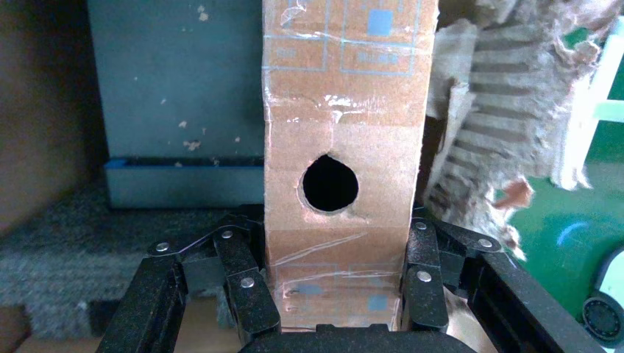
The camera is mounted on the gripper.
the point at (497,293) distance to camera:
9.7 cm.
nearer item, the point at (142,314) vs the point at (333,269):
The point at (142,314).
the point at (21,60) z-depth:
29.8 cm.
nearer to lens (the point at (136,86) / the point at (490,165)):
The point at (490,165).
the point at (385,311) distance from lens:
11.9 cm.
